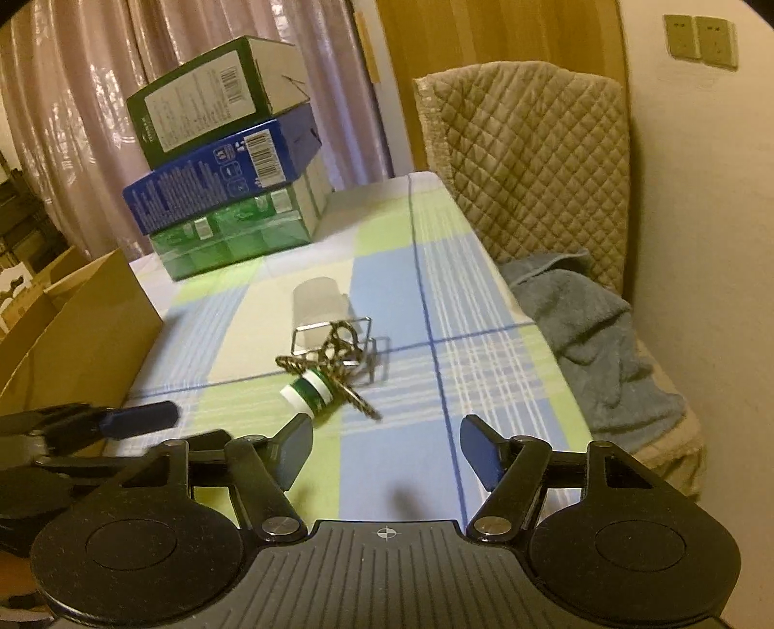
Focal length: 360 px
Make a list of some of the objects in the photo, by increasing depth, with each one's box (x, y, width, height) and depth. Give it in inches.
1. dark green box: [127, 36, 182, 133]; 13.6 in
2. blue box: [123, 103, 198, 131]; 16.1 in
3. green tissue pack: [150, 152, 182, 128]; 18.5 in
4. gray towel: [500, 251, 185, 201]; 21.8 in
5. beige quilted chair: [415, 61, 290, 433]; 22.1 in

